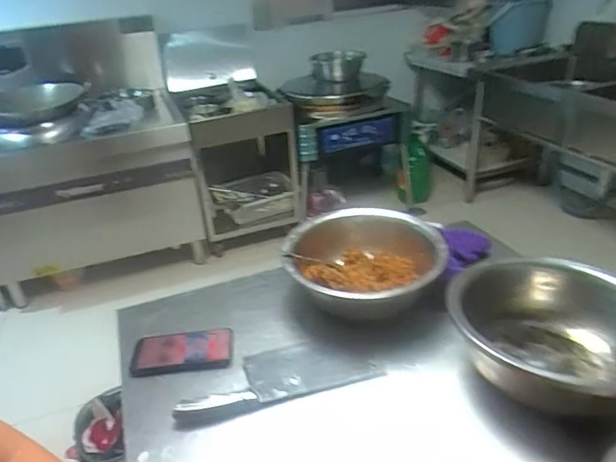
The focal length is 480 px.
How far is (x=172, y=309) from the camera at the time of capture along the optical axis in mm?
910

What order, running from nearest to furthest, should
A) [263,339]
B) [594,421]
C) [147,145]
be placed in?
1. [594,421]
2. [263,339]
3. [147,145]

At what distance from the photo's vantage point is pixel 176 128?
2.096 metres

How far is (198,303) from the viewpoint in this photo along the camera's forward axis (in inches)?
36.41

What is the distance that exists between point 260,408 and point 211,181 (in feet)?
7.280

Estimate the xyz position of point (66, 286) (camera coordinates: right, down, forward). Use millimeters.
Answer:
(-1220, 282, 2330)

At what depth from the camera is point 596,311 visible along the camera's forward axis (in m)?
0.730

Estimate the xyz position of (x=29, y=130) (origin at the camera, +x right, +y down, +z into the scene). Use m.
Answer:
(-1.288, -0.464, 2.117)

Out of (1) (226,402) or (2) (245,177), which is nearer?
(1) (226,402)

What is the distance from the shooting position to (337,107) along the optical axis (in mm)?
2458

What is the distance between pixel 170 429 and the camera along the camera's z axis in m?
0.670

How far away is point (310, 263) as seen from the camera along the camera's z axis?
0.913 meters

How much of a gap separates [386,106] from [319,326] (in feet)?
6.193

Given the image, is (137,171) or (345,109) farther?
(345,109)

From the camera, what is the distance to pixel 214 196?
2504mm

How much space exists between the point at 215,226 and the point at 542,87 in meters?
1.856

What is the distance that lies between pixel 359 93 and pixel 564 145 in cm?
95.9

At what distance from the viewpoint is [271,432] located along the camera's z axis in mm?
691

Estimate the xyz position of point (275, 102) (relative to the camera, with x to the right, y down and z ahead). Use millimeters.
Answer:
(-172, -662, 2460)

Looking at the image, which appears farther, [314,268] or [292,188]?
[292,188]

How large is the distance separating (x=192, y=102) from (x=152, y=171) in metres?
0.651

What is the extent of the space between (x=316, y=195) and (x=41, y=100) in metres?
1.600

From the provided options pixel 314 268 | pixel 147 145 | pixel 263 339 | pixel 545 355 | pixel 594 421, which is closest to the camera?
pixel 594 421
